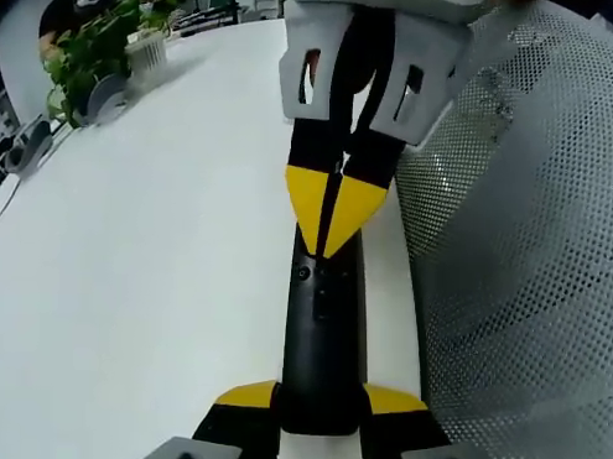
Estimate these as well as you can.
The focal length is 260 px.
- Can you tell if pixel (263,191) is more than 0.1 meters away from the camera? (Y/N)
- Y.
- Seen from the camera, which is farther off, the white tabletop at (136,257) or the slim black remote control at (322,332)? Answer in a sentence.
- In this photo, of the white tabletop at (136,257) and the slim black remote control at (322,332), the more distant one is the white tabletop.
